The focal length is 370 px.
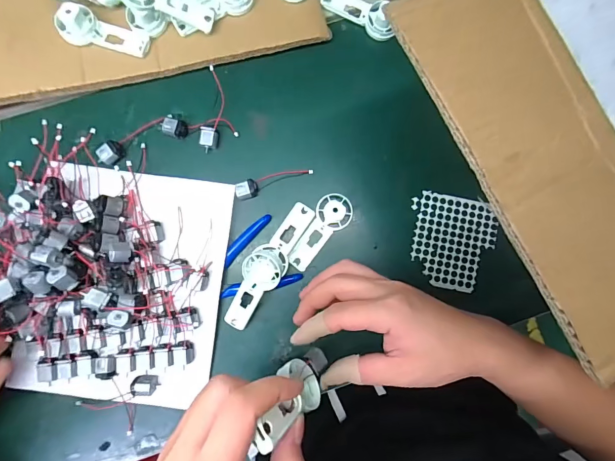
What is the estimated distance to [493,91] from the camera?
22.8 cm

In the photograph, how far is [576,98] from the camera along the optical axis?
238mm

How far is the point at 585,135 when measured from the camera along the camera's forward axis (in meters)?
0.233

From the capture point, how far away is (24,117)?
1.391 ft

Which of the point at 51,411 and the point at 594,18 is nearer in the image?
the point at 594,18

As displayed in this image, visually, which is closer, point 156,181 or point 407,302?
point 407,302

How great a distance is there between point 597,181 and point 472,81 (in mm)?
102

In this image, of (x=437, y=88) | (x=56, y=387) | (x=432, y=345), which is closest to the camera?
(x=437, y=88)

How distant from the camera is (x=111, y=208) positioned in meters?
0.387

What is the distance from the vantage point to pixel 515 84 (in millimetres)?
233

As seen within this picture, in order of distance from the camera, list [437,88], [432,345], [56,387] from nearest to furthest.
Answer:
[437,88], [432,345], [56,387]

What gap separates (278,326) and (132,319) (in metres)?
0.152

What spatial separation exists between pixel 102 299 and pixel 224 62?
278 mm

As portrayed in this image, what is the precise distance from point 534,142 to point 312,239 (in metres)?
0.245

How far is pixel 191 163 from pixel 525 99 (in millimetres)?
331

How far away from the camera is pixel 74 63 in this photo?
1.341ft

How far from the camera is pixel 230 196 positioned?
408 millimetres

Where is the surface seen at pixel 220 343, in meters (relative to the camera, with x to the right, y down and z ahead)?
(-0.094, 0.123, 0.409)

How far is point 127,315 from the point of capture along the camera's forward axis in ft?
1.238

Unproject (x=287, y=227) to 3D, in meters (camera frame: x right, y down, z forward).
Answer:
(-0.021, -0.003, 0.404)

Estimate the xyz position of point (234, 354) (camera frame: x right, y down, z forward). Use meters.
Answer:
(-0.079, 0.135, 0.410)

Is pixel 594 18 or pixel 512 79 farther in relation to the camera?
pixel 594 18

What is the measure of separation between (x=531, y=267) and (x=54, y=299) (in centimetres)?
40.2
